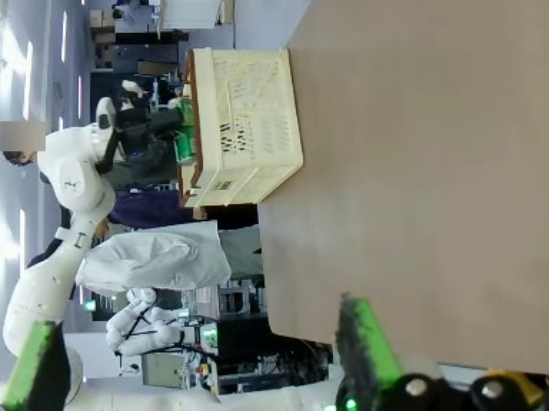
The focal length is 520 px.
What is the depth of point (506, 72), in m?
0.40
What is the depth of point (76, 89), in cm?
562.8
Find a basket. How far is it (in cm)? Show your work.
Location: (245, 124)
Edge pixels: (202, 127), (299, 127)
Span in the image = 299 − 202 = 97 px
Actual span ≈ 18.8 cm
Depth = focal length × actual span ÷ span in the image = 520 × 18.8 ÷ 97 = 100.8 cm
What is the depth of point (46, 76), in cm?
542.6
